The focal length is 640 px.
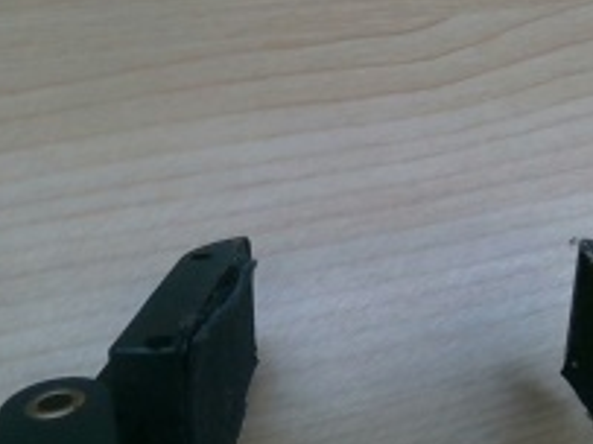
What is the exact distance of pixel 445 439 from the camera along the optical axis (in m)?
0.103

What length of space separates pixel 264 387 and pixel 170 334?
0.044 meters

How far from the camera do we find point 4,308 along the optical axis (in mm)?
119

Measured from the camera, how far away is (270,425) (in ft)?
0.347

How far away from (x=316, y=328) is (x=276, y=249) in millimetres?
18

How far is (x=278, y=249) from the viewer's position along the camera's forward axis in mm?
124

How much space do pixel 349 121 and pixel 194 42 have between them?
4.3 centimetres

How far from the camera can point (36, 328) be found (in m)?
0.117

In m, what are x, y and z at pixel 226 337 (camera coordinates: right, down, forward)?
(-0.009, 0.015, 0.081)

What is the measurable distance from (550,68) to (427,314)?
7.3 centimetres

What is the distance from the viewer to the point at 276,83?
148mm

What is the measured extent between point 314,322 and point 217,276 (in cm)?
3.7

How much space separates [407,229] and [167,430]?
0.233ft

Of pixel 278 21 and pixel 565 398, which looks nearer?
pixel 565 398

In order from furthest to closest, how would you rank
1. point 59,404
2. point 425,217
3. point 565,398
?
1. point 425,217
2. point 565,398
3. point 59,404

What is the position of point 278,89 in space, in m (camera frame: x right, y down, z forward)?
(-0.004, -0.030, 0.147)

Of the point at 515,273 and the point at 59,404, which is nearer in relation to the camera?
the point at 59,404

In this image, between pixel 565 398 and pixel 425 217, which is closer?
pixel 565 398

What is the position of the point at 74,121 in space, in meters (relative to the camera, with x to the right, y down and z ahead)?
(-0.047, -0.022, 0.143)

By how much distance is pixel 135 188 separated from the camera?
0.133 meters

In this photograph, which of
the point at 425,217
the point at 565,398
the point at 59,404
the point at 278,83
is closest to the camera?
the point at 59,404

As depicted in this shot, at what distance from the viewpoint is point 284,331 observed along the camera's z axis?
0.377 feet

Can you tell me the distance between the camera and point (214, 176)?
0.134 metres
